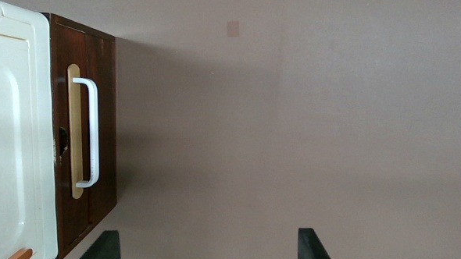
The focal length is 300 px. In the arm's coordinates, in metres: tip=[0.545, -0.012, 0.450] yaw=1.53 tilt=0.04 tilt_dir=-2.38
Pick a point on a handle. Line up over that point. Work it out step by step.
Handle: pixel (91, 85)
Going straight down, the gripper lands at: (229, 118)
Gap right in the picture ~ -0.199 m
Gap up in the picture ~ 0.070 m
Picture right, in the arm's axes = (cos(yaw), sin(yaw)) = (cos(1.53), sin(1.53)) = (0.041, 0.999)
Picture up, in the arm's axes = (-sin(yaw), cos(yaw)) = (-0.999, 0.041)
Move = gap right * picture right + gap up * picture up = -0.199 * (0.041, 0.999) + 0.070 * (-0.999, 0.041) = (-0.078, -0.196) m
New position = tip + move = (0.545, -0.012) + (-0.078, -0.196) = (0.467, -0.208) m
Distance to move = sqrt((-0.078)**2 + (-0.196)**2) = 0.211 m
Lined up to begin with (within 0.02 m)? 0.211 >= 0.02, so no
